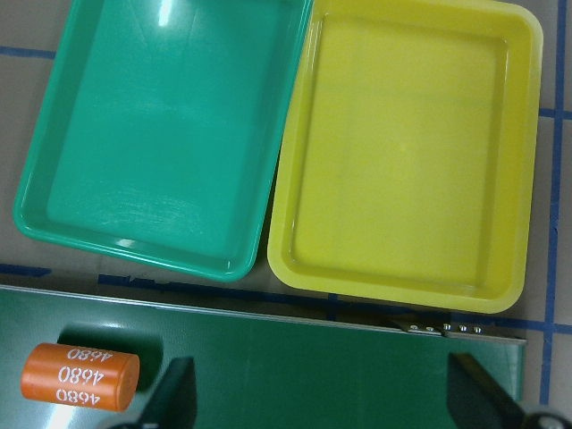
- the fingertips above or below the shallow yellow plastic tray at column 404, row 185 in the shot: below
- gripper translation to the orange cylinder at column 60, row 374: 7.8 inches to the left, 3.7 inches down, 6.7 inches forward
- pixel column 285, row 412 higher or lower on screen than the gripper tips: lower
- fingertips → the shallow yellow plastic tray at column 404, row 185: 12.8 inches
